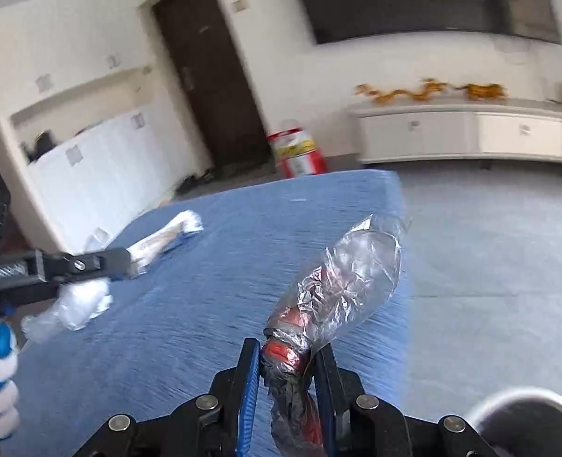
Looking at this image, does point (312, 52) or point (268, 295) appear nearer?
point (268, 295)

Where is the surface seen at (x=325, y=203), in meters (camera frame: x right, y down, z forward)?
(0.061, -0.035, 0.393)

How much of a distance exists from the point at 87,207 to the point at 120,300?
184.9 cm

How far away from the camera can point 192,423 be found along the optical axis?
0.061m

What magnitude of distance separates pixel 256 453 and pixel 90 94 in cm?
285.8

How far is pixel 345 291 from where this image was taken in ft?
0.349

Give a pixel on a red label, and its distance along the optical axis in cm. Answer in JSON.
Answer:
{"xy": [283, 355], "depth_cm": 9.7}

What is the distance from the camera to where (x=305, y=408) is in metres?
0.091

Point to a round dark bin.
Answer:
[532, 440]

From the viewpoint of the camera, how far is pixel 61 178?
156.1 cm

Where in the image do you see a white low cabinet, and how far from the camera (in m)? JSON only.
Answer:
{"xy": [486, 134], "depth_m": 1.151}

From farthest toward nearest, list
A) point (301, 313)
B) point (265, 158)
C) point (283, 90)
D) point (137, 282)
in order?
point (265, 158), point (283, 90), point (137, 282), point (301, 313)

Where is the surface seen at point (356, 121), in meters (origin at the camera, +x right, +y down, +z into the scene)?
(0.381, -0.560, 1.380)

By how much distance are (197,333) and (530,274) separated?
98.5 centimetres

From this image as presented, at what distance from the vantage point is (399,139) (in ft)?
4.442

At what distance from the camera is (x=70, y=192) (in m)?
1.626

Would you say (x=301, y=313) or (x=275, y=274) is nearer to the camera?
(x=301, y=313)

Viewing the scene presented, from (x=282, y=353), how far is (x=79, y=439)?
0.260m

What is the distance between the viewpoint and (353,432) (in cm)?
6.2

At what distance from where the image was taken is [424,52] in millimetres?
1242
